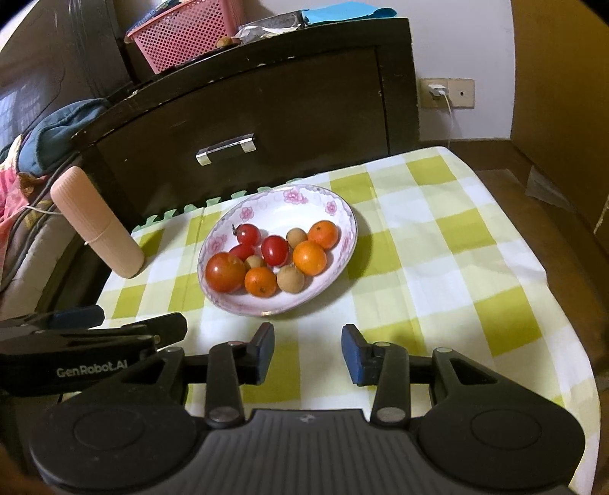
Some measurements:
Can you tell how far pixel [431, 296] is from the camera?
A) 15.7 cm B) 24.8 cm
B
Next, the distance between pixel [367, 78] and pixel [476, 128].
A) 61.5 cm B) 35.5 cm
A
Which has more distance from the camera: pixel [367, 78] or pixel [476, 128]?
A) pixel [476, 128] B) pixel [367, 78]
A
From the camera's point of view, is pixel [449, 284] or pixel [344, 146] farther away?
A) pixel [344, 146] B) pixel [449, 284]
A
